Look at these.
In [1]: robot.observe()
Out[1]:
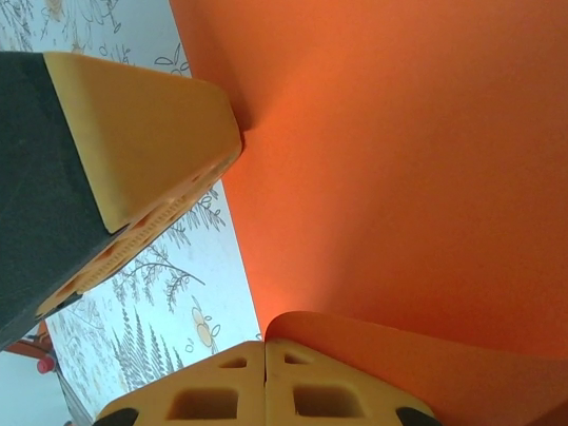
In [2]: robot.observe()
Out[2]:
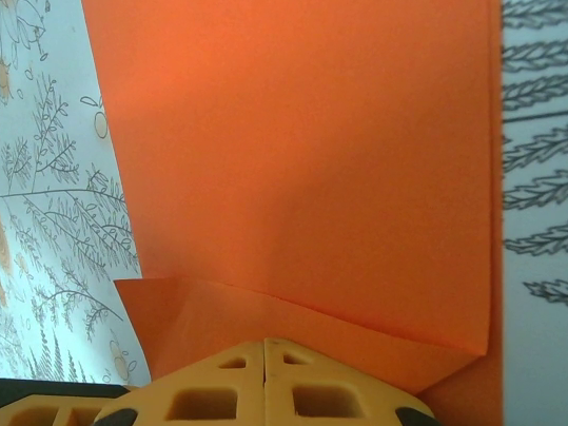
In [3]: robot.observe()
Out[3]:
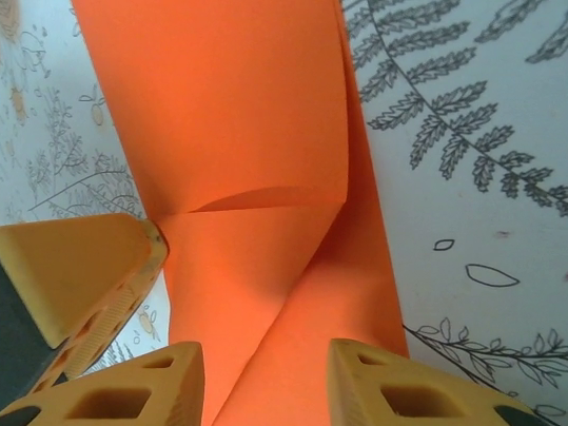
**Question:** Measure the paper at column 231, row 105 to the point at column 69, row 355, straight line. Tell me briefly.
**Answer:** It's about 8.4 cm.

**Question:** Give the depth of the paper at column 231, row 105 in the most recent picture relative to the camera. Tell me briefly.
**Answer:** Roughly 10.5 cm.

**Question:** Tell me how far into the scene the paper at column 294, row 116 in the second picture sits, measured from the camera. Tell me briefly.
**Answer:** About 7.4 cm from the camera.

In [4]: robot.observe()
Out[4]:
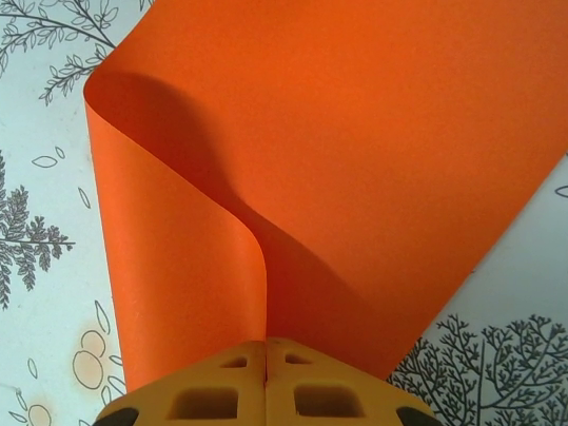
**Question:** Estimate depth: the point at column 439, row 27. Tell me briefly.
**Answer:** Looks like 8.4 cm.

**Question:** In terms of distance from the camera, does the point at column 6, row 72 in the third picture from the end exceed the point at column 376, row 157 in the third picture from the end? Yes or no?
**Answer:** yes

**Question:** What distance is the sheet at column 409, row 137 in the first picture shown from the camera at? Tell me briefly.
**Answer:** Close to 7.3 cm.

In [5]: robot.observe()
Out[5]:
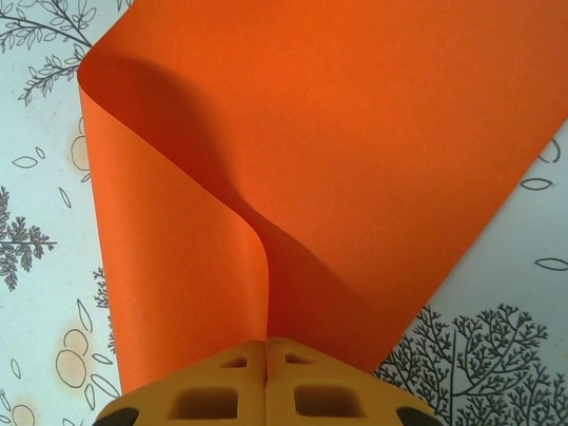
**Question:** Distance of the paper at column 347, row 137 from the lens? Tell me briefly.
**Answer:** Its depth is about 8.9 cm.

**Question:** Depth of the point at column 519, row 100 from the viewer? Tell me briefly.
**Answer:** Roughly 8.0 cm from the viewpoint.

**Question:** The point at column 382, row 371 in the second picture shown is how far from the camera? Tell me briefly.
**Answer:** I'd say 7.4 cm.

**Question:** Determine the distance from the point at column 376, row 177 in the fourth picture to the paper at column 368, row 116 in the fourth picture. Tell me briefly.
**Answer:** It's about 1.3 cm.

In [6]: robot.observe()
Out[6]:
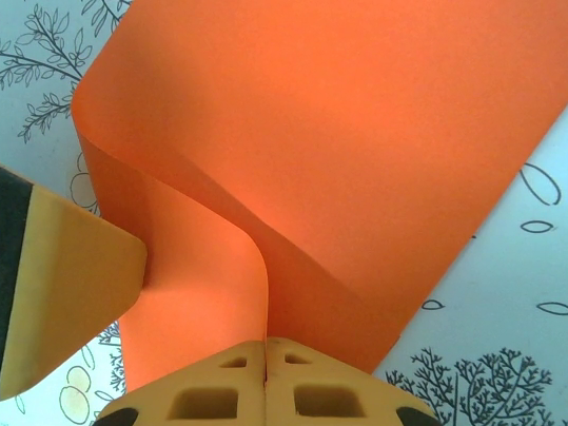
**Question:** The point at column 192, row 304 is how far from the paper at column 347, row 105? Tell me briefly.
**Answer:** They're about 5.8 cm apart.

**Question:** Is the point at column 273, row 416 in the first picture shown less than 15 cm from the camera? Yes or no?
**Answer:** yes

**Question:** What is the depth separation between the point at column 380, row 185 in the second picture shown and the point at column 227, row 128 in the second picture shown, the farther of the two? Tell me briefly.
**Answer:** 2.0 cm more distance.

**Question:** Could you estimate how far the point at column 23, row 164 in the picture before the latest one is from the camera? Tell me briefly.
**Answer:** Its depth is about 11.7 cm.

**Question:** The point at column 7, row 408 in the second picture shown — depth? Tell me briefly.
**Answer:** Roughly 10.0 cm from the viewpoint.

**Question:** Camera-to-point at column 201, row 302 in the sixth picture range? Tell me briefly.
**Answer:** Estimated at 9.8 cm.

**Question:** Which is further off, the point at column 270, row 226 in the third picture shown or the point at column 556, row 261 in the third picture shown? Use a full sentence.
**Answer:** It would be the point at column 270, row 226 in the third picture shown.

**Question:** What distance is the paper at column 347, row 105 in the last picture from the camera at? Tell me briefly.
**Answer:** The depth is 9.0 cm.

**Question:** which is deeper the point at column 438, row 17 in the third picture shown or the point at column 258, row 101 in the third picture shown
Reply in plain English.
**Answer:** Farther: the point at column 258, row 101 in the third picture shown

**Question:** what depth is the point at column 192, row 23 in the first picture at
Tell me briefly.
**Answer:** Somewhere near 10.9 cm.

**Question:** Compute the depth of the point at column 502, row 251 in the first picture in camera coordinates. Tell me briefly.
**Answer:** 6.6 cm from the camera.

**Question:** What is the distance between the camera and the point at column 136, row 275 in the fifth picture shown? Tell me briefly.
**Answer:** That's 9.5 cm.

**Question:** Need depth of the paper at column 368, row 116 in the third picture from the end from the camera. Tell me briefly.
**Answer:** Roughly 8.9 cm.

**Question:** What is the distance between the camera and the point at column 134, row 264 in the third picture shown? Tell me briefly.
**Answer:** Maybe 12.4 cm.

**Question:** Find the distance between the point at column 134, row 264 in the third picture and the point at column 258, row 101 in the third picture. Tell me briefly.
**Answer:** 6.3 cm or so.

